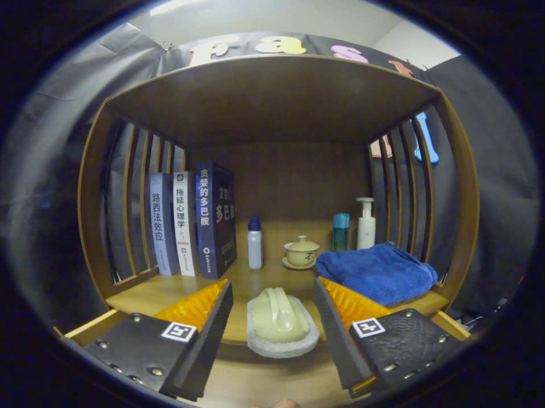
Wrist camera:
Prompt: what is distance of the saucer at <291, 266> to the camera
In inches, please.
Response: 15.2 in.

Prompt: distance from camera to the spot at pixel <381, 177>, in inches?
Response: 17.7 in.

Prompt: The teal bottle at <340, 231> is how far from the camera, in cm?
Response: 39.8 cm.

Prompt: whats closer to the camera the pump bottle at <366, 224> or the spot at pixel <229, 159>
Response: The pump bottle at <366, 224>.

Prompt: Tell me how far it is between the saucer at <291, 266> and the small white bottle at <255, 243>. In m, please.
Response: 0.099 m.

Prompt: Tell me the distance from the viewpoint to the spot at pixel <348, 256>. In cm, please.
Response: 30.5 cm.

